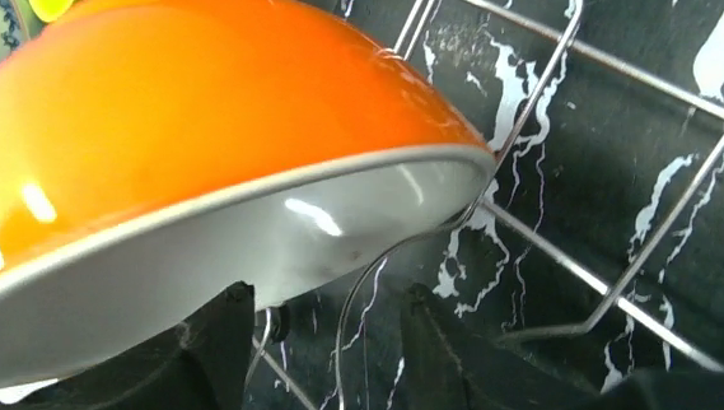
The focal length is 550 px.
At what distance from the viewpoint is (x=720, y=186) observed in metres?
0.147

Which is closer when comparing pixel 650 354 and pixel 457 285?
pixel 650 354

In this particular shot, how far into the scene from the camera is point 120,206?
0.275ft

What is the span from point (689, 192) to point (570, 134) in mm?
38

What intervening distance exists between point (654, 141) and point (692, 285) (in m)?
0.041

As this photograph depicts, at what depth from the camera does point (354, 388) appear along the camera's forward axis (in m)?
0.233

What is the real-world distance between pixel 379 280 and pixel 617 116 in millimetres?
107

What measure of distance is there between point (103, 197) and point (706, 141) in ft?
0.485

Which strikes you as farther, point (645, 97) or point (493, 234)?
point (493, 234)

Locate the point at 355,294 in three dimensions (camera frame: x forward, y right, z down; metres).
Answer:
(0.232, -0.003, 0.038)

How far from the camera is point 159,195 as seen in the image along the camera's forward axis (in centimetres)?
8.4

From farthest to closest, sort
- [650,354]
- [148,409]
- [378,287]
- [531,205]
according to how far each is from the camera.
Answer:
[378,287]
[531,205]
[650,354]
[148,409]

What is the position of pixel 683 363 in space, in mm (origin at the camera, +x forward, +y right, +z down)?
(152, 90, 44)

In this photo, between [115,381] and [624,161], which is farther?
[624,161]

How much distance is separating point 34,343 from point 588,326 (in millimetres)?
162

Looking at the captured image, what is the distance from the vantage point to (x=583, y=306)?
0.558ft

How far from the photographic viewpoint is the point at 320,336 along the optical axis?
246mm

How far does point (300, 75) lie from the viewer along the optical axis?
3.93 inches

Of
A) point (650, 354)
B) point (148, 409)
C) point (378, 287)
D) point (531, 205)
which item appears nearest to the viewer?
point (148, 409)

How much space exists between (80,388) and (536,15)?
166mm

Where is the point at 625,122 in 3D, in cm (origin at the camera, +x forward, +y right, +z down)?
(16.3, 7.7, -2.4)

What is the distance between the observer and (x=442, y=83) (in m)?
0.204

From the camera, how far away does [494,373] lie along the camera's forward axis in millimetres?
84
